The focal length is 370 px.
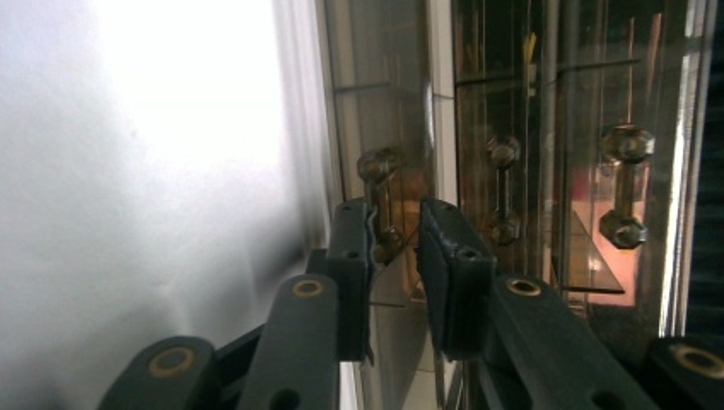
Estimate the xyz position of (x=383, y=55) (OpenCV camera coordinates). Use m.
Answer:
(0.006, -0.040, 0.099)

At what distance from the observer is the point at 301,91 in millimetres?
103

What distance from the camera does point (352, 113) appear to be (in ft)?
0.335

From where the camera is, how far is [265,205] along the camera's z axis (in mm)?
91

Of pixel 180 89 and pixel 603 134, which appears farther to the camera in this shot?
pixel 603 134

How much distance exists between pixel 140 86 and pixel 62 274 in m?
0.031

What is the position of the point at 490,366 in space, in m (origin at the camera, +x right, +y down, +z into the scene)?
(0.024, 0.030, 0.067)

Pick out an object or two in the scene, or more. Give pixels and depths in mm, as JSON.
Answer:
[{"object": "small metal drawer handle", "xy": [381, 183], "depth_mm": 100}]

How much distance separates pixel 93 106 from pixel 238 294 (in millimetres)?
46

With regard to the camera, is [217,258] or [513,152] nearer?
[217,258]

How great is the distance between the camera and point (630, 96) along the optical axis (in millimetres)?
90

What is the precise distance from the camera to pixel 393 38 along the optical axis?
9.8cm

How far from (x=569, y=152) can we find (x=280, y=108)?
0.075 metres

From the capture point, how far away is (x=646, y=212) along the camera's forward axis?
0.300ft

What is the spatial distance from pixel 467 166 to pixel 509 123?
16 millimetres

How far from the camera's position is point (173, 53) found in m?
0.066

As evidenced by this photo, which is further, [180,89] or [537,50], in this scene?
[537,50]

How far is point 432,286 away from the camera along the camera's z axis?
8.4 cm
